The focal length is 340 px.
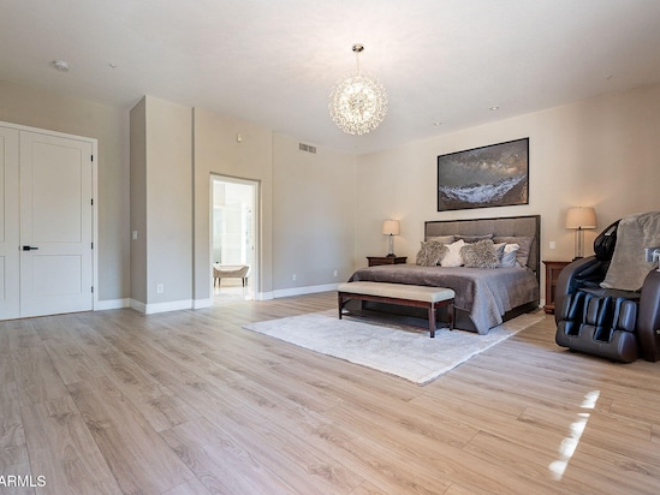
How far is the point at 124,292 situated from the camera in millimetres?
5313

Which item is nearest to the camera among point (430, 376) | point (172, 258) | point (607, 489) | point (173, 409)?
point (607, 489)

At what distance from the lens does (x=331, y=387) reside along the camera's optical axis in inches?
89.6

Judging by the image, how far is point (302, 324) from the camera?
4.03m

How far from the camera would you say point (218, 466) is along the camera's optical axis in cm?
146

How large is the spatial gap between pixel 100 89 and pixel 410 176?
508cm

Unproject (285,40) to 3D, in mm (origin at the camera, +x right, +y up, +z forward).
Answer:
(-419, 1989, 3288)

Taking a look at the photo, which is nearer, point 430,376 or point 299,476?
point 299,476

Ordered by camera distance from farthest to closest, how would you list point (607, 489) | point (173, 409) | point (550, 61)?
1. point (550, 61)
2. point (173, 409)
3. point (607, 489)

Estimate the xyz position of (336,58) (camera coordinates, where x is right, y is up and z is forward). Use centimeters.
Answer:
(7, 200, 360)

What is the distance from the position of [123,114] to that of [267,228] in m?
2.74

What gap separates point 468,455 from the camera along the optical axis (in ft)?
4.87

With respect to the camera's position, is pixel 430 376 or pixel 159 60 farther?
pixel 159 60

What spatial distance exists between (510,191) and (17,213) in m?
6.89

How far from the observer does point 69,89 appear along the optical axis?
181 inches

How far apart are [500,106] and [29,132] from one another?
20.8ft

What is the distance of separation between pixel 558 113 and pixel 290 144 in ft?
14.5

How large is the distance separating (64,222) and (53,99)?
1.66 metres

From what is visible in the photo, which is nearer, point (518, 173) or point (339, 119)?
point (339, 119)

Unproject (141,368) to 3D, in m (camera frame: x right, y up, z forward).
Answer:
(-1.45, -0.93, 2.69)

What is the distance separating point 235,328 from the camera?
3955 millimetres

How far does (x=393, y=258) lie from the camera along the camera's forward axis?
658cm

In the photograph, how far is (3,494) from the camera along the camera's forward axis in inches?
52.3
